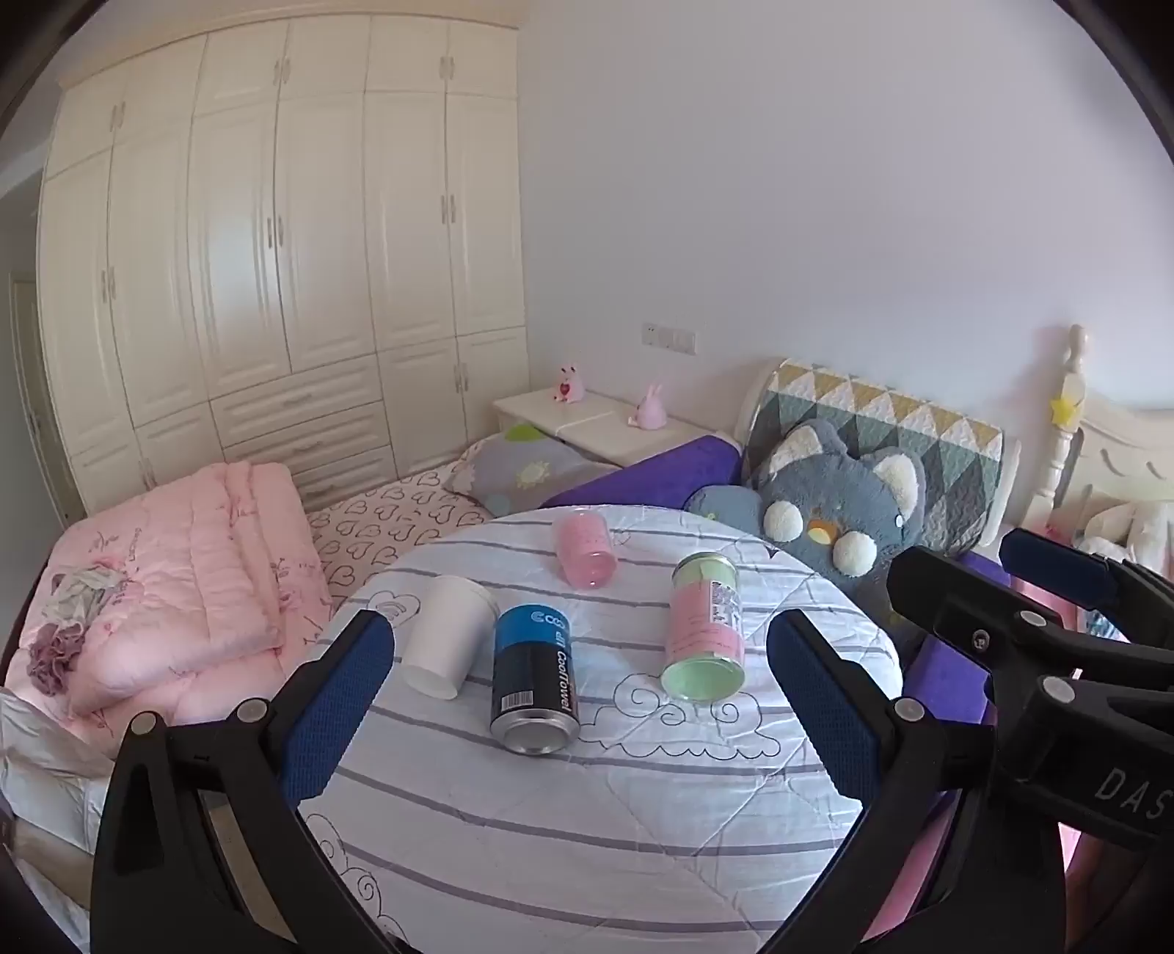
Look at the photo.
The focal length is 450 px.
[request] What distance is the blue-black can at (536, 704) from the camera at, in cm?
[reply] approximately 27.6 cm
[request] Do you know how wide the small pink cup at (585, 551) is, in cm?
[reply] approximately 5.6 cm
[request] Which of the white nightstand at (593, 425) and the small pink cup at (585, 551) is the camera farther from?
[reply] the white nightstand
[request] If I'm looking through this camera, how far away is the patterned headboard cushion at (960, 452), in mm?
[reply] approximately 724 mm
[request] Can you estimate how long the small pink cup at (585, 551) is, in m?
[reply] approximately 0.086 m
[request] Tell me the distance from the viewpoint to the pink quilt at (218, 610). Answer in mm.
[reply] approximately 629 mm
